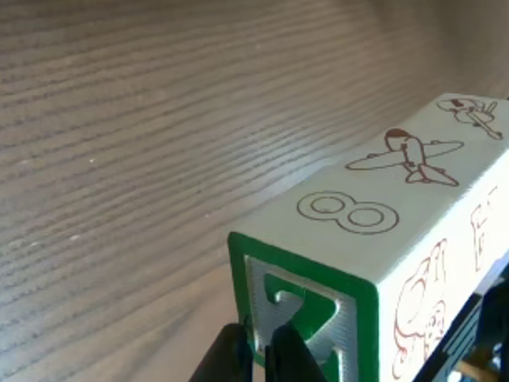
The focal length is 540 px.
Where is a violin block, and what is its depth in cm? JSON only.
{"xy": [366, 252], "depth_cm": 8.9}
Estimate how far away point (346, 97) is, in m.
0.278
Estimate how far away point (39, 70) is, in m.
0.146
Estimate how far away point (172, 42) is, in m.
0.180
